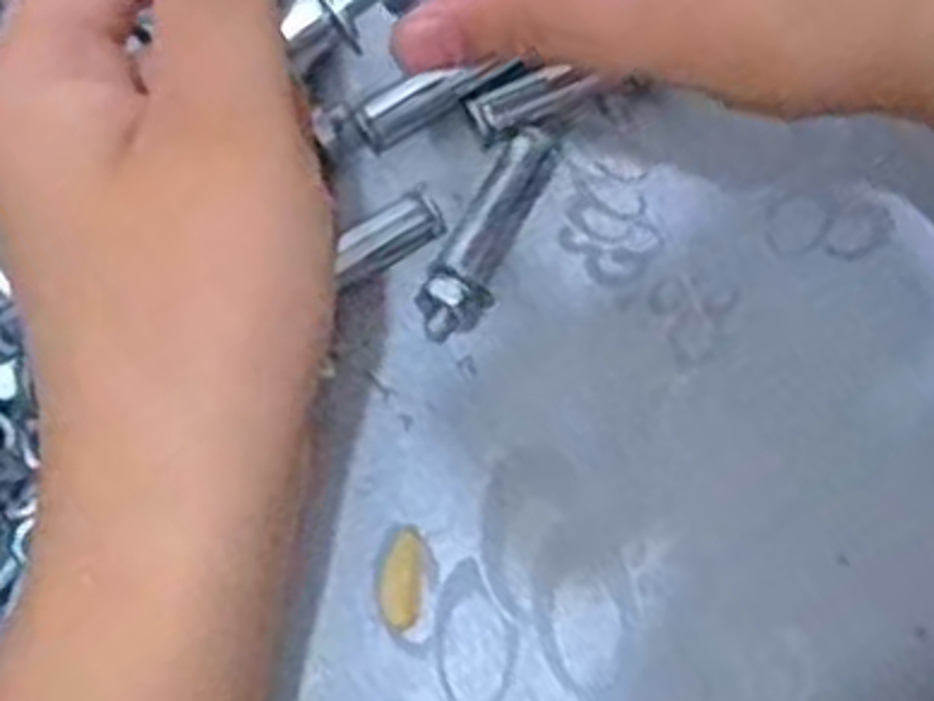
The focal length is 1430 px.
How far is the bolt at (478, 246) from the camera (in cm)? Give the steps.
Edge pixels: (545, 126), (433, 340)
Actual span ≈ 5.5 cm
Span in pixels = sqrt((545 - 433)^2 + (340 - 126)^2) = 242 px
Distance = focal length * actual span / span in pixels = 1430 * 5.5 / 242 = 32.5 cm
